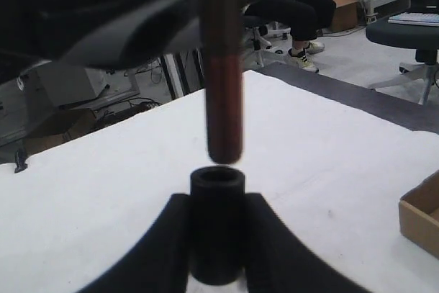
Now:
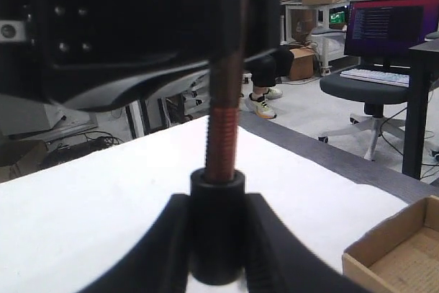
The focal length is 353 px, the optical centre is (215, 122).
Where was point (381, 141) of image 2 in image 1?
[435, 90]
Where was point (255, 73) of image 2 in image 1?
[294, 27]
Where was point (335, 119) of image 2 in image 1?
[383, 70]
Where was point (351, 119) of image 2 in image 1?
[401, 68]
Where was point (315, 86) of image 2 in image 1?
[360, 35]
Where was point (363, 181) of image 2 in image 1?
[419, 127]
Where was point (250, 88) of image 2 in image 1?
[289, 44]
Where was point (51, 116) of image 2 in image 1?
[95, 85]
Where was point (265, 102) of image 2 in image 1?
[305, 57]
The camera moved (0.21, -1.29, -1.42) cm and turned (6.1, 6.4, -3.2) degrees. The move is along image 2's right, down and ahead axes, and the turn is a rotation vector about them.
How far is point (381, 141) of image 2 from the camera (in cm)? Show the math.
Match in image 1: (435, 90)
Lens distortion: small
Corrected for the turn = (435, 90) rotated by (-6.1, -6.4, 3.2) degrees = (384, 139)
Parallax in x = 384 - 381 = 3 px, too small to triangulate
Estimated depth ≈ 210.6 cm
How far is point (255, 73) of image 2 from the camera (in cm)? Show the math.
Match in image 1: (294, 27)
Lens distortion: small
Corrected for the turn = (294, 27) rotated by (-6.1, -6.4, 3.2) degrees = (256, 71)
Parallax in y = 71 - 73 = -2 px, too small to triangulate
Estimated depth ≈ 244.2 cm
